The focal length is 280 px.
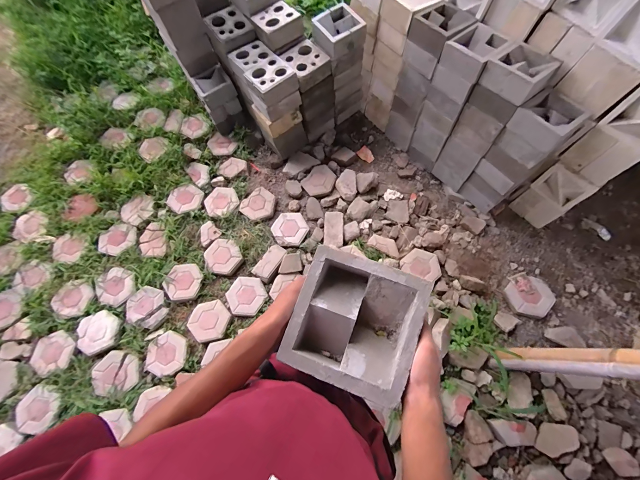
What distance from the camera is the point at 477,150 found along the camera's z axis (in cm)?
140.2

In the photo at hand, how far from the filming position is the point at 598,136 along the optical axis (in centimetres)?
115.4

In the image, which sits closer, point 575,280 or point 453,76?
point 453,76

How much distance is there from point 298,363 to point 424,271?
1.253 m

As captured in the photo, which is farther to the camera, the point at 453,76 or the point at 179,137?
the point at 179,137

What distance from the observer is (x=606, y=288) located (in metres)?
1.493

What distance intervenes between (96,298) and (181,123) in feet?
4.029

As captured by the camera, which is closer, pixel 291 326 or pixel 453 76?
pixel 291 326

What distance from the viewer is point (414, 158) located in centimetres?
182.0

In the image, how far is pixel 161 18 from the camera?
1440 mm

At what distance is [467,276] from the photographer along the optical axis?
1497 millimetres

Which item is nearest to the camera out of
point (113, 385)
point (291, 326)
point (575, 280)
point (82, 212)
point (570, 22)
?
point (291, 326)

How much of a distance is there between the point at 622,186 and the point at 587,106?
0.992 metres

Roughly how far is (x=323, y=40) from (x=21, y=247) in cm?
193.0

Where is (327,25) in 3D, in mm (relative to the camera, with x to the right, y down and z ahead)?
(38, -1083, 1419)

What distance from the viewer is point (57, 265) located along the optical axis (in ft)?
4.866

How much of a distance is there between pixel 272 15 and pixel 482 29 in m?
1.011

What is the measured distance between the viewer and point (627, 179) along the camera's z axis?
167.7 centimetres

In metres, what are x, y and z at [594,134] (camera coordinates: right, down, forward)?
(1.134, -0.434, 1.161)

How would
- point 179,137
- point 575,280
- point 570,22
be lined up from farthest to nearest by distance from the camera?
point 179,137 → point 575,280 → point 570,22

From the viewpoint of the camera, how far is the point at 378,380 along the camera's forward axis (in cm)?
42.4

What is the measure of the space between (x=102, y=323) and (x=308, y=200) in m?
1.255

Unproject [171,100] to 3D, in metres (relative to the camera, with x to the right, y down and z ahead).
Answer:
(-1.057, -0.994, 2.008)
